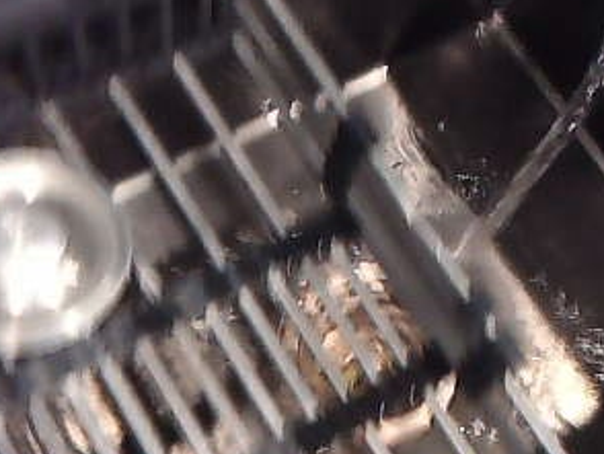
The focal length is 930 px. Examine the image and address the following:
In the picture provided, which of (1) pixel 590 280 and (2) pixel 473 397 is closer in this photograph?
(2) pixel 473 397

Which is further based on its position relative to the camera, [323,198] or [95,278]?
[323,198]

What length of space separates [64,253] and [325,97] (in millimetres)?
127

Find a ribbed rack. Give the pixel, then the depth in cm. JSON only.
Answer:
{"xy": [284, 372], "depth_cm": 40.6}

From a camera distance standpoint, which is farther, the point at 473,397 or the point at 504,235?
the point at 504,235

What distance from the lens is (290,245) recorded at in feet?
1.406

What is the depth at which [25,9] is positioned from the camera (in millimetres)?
378

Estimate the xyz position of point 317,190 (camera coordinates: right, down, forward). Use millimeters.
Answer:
(8, -18, 458)

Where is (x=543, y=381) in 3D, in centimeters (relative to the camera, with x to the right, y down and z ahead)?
(14.8, 9.5, 55.9)

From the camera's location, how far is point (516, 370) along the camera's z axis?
356mm

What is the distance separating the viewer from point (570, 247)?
0.598 metres

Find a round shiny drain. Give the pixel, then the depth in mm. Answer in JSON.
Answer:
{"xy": [17, 253], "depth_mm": 396}

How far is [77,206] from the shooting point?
41.2 cm

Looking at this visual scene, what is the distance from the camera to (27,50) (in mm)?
403

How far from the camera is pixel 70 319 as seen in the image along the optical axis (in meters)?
0.395

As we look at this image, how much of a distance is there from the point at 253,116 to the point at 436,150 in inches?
7.31

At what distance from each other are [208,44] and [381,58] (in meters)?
0.188

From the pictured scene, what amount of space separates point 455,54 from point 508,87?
44mm

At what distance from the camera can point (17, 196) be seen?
40.8 cm
